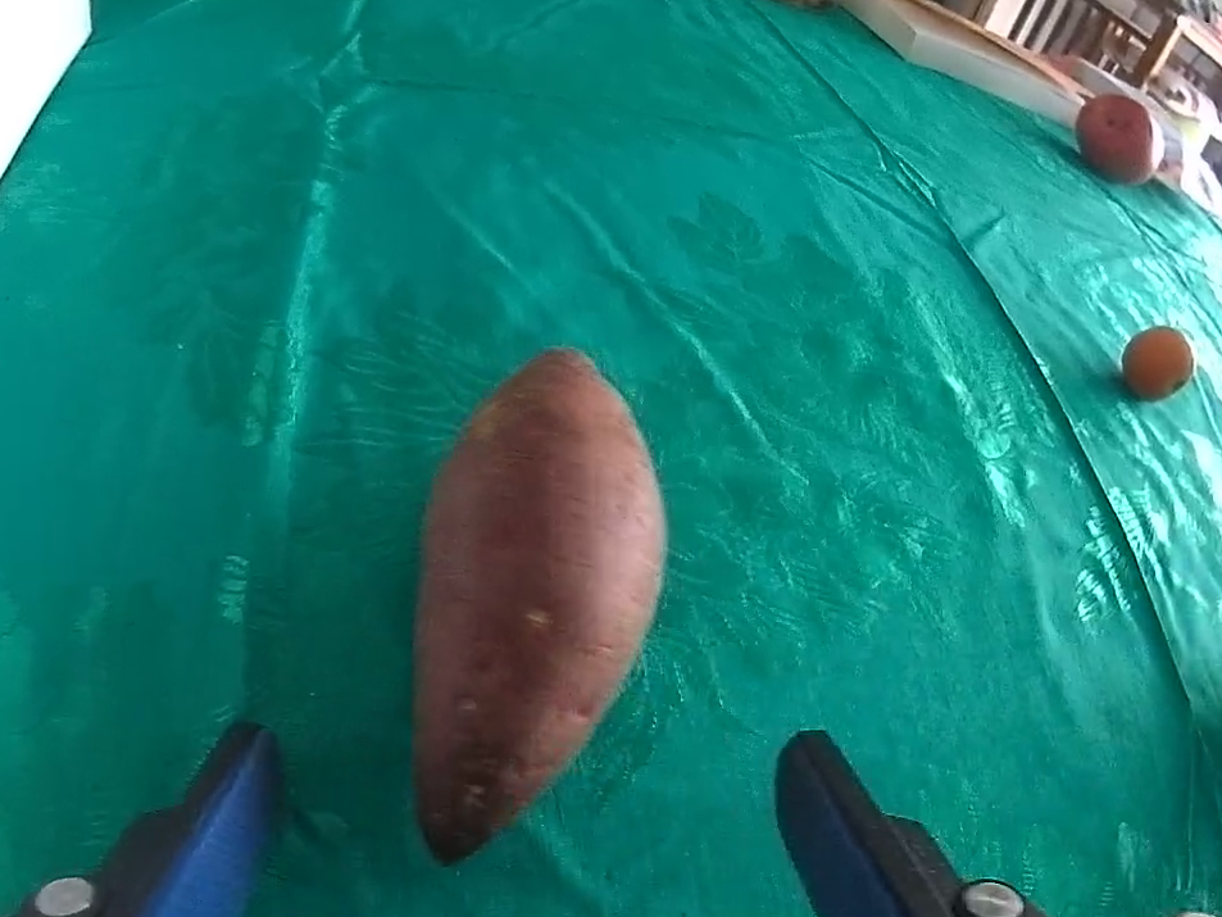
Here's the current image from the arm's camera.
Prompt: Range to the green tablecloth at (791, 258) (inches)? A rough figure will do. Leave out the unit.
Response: 9

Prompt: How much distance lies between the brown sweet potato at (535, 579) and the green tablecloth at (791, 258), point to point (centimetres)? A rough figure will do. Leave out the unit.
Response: 17

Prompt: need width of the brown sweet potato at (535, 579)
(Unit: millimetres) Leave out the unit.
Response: 36

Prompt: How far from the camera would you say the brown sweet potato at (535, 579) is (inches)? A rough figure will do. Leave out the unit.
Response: 4

